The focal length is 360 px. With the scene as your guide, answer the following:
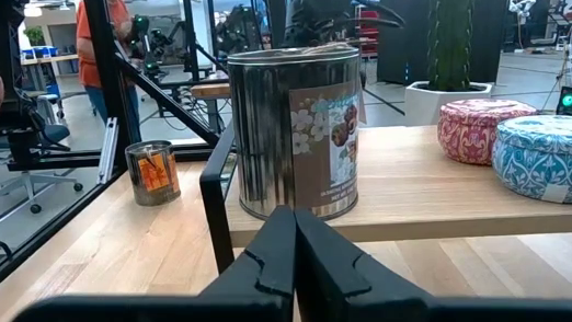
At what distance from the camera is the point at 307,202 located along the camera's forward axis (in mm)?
192

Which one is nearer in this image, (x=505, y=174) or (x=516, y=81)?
(x=505, y=174)

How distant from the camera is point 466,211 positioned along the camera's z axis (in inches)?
7.92

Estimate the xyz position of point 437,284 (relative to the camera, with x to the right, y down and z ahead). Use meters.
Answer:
(0.154, 0.125, 0.369)

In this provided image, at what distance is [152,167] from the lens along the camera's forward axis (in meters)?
0.534

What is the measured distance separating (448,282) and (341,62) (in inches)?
11.68

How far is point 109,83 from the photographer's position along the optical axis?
0.689m

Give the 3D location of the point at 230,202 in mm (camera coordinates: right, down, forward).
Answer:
(-35, 26, 221)

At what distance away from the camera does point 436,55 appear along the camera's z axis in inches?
24.35

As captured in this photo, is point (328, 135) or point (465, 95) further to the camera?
point (465, 95)

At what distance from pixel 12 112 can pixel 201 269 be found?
630 mm

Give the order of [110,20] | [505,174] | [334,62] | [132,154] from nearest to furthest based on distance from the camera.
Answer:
[334,62] < [505,174] < [132,154] < [110,20]

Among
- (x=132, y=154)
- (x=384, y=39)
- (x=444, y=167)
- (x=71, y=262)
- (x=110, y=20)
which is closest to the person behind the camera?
(x=444, y=167)

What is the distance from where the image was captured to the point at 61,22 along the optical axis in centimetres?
384.9

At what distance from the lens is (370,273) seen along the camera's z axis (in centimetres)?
6.7

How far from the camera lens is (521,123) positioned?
22.1 centimetres

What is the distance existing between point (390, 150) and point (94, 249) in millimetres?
384

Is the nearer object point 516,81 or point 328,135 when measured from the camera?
point 328,135

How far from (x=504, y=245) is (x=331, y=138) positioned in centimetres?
35.6

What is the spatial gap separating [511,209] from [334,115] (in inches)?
4.41

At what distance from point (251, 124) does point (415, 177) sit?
5.06 inches

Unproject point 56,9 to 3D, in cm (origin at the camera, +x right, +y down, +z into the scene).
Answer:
(-257.6, -170.4, 381.8)

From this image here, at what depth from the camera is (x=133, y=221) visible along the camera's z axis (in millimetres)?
513
